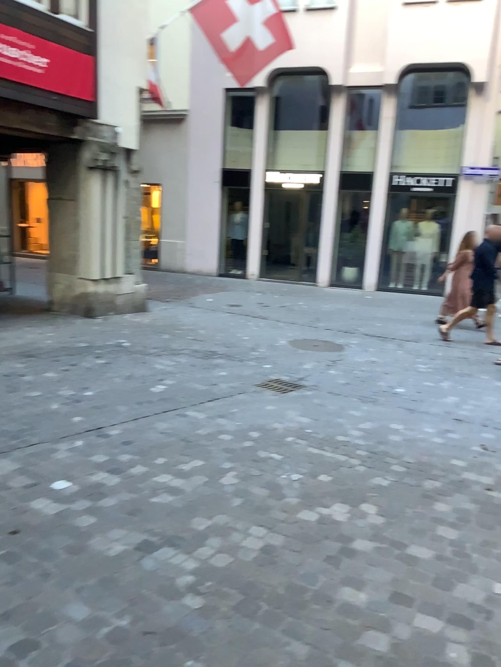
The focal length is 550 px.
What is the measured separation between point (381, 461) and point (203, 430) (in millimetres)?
1206

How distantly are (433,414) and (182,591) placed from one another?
126 inches

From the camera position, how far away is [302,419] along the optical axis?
4.25 m

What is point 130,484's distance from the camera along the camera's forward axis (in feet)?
9.50

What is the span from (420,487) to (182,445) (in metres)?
1.45

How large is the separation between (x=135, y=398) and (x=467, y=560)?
2.75 metres

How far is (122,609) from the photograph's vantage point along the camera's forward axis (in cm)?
191

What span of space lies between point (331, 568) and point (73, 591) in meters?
1.01

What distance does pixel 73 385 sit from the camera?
15.1 ft

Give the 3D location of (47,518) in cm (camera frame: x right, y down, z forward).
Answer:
(-91, 87, 249)

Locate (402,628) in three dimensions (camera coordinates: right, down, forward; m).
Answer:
(0.54, 1.06, 1.95)

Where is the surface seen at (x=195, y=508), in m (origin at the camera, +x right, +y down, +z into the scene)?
(-0.26, 0.89, 2.70)

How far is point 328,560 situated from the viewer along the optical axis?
234 centimetres

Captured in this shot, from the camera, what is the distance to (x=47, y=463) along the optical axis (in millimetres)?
3074

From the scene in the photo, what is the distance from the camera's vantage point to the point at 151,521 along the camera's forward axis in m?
2.54

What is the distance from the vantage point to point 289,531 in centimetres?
255

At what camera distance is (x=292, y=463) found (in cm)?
337
